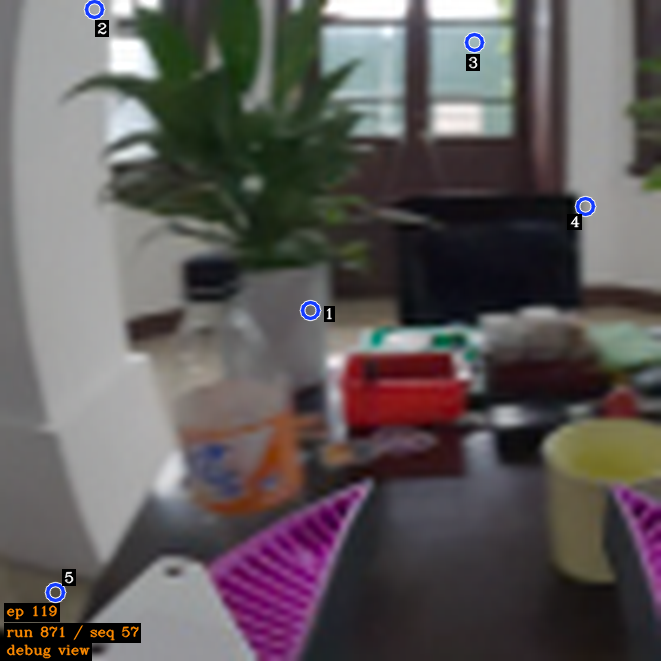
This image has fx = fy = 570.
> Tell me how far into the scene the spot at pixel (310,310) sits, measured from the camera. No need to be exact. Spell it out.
Seventy centimetres
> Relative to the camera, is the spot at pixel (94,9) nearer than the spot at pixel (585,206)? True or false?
True
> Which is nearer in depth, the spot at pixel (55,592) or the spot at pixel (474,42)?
The spot at pixel (55,592)
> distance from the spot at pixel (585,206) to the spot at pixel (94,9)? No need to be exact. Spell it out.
Three hundred fifteen centimetres
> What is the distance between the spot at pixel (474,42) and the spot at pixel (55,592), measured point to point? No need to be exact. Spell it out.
Three hundred ninety centimetres
